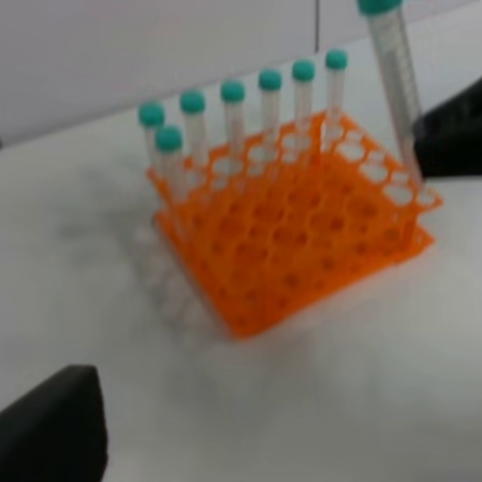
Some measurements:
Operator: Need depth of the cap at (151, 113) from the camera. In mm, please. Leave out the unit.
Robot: 483
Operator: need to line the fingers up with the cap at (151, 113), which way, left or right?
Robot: left
